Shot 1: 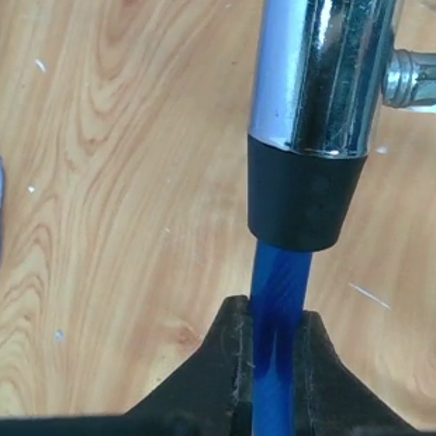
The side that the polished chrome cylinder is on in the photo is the right.
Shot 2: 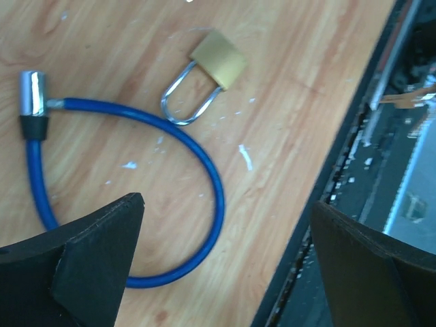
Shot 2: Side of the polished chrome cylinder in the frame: left.
